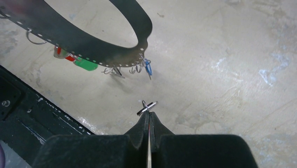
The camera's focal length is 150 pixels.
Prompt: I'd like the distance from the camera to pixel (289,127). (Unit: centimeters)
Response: 24cm

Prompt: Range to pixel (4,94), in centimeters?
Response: 32cm

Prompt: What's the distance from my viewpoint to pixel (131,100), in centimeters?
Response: 28cm

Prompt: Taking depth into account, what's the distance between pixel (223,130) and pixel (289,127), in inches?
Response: 4in

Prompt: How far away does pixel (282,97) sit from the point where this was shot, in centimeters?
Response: 25cm

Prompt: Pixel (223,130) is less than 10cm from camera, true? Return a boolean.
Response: False

